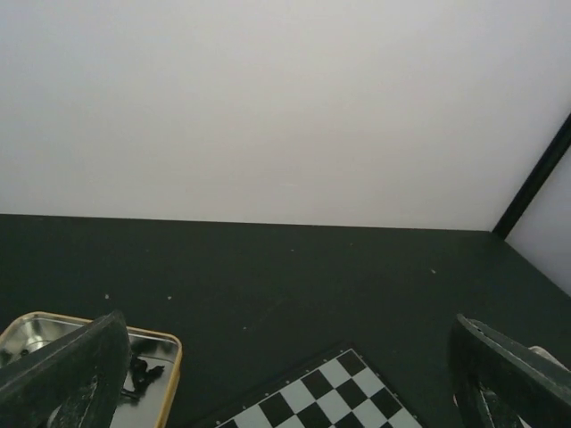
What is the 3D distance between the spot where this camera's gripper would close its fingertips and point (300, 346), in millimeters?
425

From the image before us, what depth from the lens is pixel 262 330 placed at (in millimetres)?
502

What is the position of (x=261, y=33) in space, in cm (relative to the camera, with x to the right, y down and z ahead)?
(-3.9, -28.7, 54.5)

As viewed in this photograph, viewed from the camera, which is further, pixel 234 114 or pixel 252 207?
pixel 252 207

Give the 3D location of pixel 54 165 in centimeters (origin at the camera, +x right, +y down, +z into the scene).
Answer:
(-39.4, -8.7, 58.9)

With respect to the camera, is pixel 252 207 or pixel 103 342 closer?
pixel 103 342

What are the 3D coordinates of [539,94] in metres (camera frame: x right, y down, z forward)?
(0.542, -0.261, 0.742)

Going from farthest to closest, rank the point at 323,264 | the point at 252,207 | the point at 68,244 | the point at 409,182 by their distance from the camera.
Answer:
1. the point at 409,182
2. the point at 252,207
3. the point at 323,264
4. the point at 68,244

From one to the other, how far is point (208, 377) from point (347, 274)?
0.320 m

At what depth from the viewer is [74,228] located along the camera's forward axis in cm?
59.1

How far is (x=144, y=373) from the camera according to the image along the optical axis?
0.396 metres

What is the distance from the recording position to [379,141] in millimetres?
715

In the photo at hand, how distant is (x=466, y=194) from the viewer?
0.870 m

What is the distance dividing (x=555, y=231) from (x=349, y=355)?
0.685 metres

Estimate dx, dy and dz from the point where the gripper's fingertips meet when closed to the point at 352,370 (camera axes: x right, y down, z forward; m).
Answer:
(0.087, 0.171, 0.365)

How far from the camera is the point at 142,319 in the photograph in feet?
1.554

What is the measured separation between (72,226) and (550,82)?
0.983m

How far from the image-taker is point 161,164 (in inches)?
24.89

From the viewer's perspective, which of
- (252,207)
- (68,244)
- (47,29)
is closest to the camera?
(47,29)

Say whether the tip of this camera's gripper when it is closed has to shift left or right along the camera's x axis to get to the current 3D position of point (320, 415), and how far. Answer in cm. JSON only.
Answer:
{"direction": "right", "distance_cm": 3.9}

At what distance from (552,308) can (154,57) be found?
87.4 cm

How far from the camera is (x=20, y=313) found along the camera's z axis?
44.2cm

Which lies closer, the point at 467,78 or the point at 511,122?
the point at 467,78

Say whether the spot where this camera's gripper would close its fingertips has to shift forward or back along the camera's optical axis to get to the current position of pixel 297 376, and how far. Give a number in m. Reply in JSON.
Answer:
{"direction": "forward", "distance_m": 0.341}

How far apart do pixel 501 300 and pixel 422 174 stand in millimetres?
308

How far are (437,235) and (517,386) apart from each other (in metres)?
0.843

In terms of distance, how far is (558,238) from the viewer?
0.829 metres
